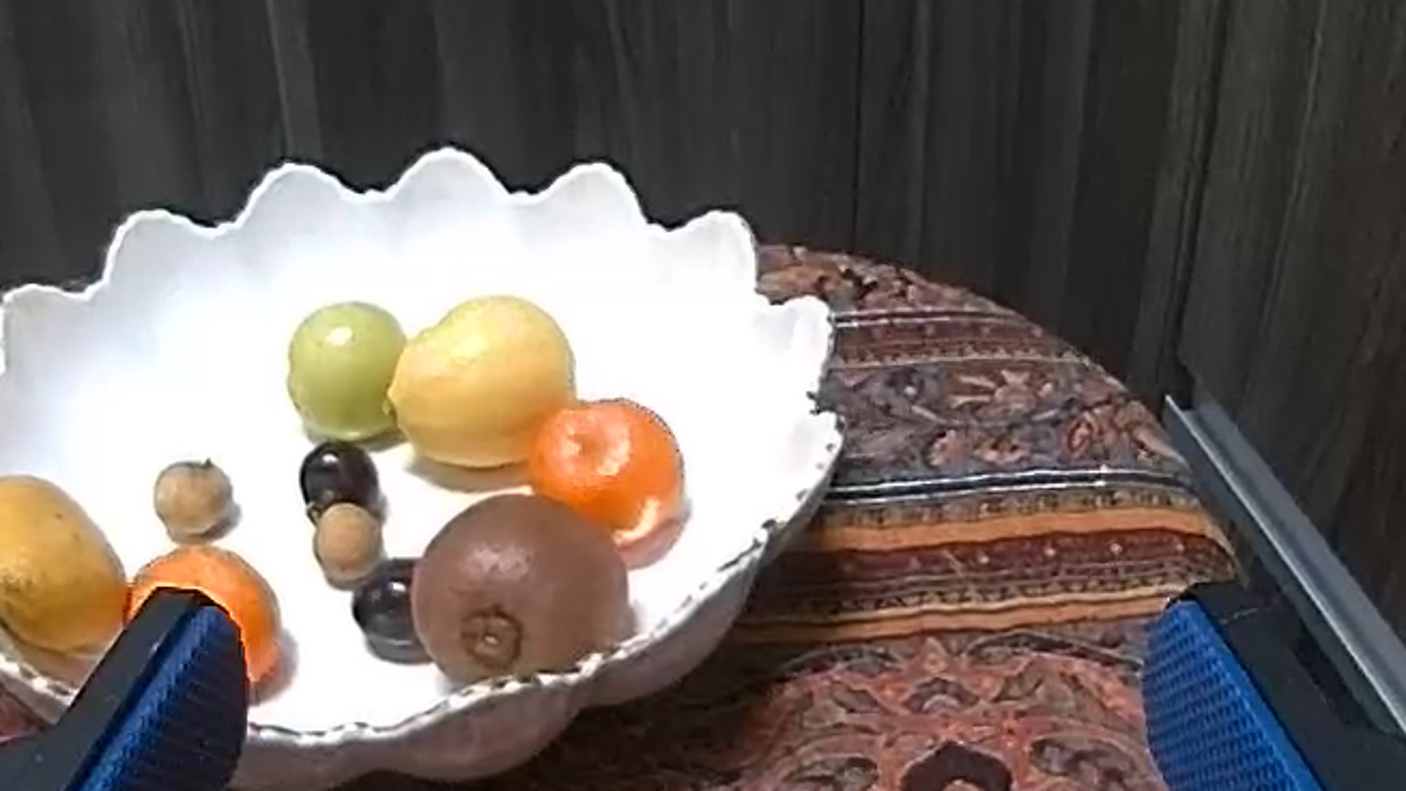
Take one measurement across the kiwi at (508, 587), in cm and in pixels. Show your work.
True size ≈ 5.6 cm
Endpoints: (411, 602), (626, 571)
Size in the image = √((626 - 411)² + (602 - 571)²) = 217 px
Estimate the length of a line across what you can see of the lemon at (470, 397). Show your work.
True size ≈ 6.3 cm
Endpoints: (415, 453), (552, 316)
Size in the image = √((552 - 415)² + (453 - 316)²) = 194 px
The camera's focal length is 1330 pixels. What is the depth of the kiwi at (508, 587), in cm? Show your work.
Distance = focal length × true size / size in the image = 1330 × 5.6 / 217 = 34.3 cm
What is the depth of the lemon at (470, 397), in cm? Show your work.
Distance = focal length × true size / size in the image = 1330 × 6.3 / 194 = 43.2 cm
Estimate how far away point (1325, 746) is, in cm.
8.2
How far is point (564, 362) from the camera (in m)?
0.43
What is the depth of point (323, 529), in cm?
38.8
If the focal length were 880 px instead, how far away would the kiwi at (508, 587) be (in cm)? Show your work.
Distance = focal length × true size / size in the image = 880 × 5.6 / 217 = 22.7 cm
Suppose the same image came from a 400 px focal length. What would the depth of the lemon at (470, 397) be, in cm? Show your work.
Distance = focal length × true size / size in the image = 400 × 6.3 / 194 = 13.0 cm
